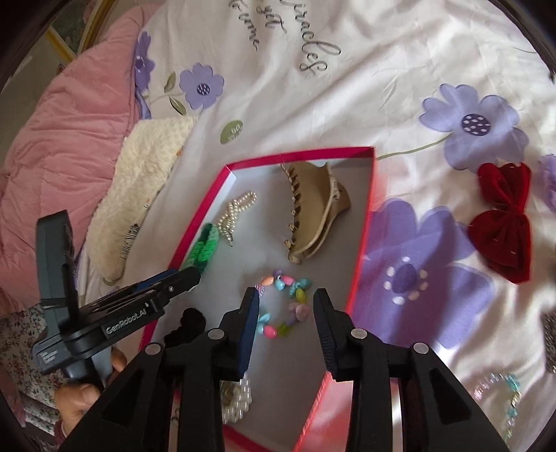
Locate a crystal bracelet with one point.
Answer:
(504, 393)

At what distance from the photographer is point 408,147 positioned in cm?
19.8

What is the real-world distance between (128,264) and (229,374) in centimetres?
40.1

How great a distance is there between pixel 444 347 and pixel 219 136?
1.494ft

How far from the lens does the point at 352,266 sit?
0.552 feet

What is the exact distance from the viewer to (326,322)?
8.9 cm

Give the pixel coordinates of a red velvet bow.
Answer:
[504,219]

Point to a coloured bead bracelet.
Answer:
[287, 303]

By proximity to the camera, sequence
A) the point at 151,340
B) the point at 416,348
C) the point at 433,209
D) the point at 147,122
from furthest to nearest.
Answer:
the point at 147,122, the point at 151,340, the point at 433,209, the point at 416,348

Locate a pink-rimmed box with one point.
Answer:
(361, 223)

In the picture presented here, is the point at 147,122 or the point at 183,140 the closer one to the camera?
the point at 183,140

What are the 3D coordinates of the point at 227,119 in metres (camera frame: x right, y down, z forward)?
(-0.113, -0.242, 0.376)

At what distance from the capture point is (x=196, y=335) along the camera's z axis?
18.0 cm

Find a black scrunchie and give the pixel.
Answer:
[184,325]

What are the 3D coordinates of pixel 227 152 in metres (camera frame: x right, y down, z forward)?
(-0.095, -0.151, 0.343)

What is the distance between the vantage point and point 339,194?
7.40 inches

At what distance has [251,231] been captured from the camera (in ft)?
0.793

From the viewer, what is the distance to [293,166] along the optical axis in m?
0.230

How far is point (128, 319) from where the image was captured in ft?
0.343

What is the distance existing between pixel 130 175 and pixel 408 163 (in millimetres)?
605

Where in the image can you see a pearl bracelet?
[236,212]

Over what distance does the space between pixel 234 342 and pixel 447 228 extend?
0.189m
